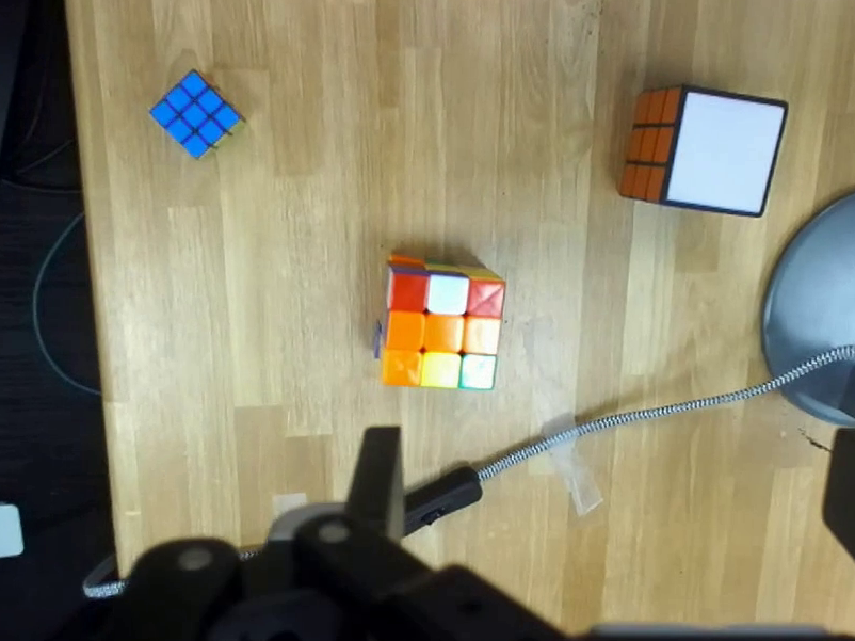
Q: To pick up the multicoloured cube at (446, 300), how wide is it across?
(A) 118 millimetres
(B) 38 millimetres
(C) 55 millimetres
(D) 81 millimetres
A: (C)
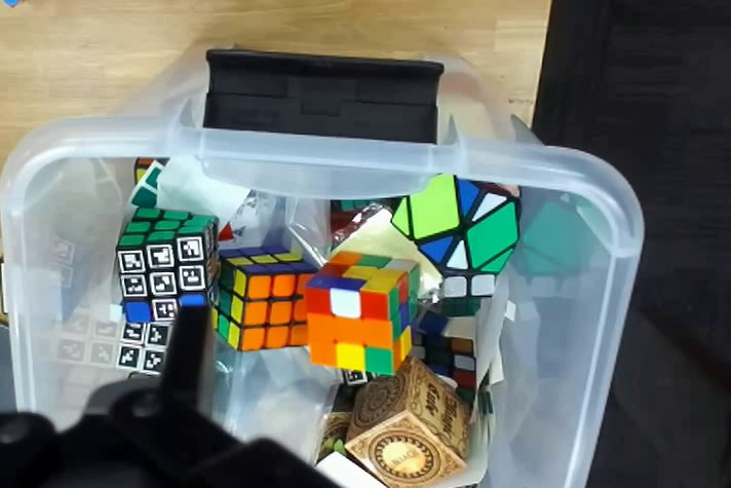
Q: To pick up the tan cube at (409, 435), how wide is it across?
(A) 134 millimetres
(B) 83 millimetres
(C) 215 millimetres
A: (B)
